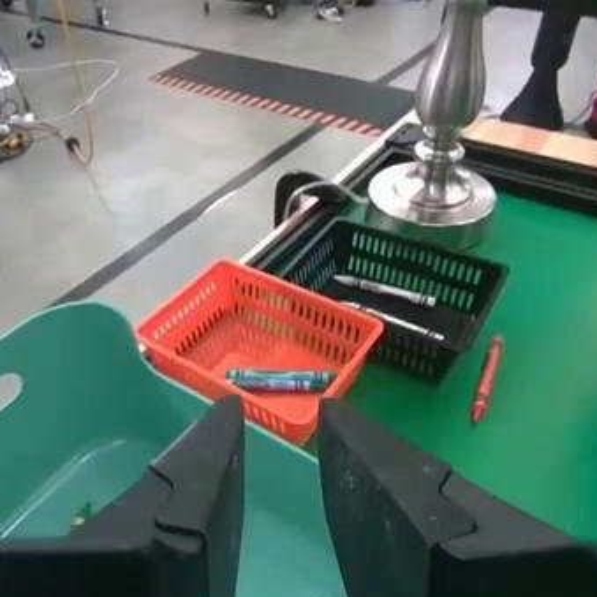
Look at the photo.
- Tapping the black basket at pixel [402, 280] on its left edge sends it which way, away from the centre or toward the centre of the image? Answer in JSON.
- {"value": "away from the centre"}
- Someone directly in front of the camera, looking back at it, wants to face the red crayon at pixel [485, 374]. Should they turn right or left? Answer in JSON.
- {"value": "left"}
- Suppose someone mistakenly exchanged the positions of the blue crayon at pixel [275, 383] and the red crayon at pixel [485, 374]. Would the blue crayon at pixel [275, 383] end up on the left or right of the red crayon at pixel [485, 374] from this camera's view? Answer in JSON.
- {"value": "right"}
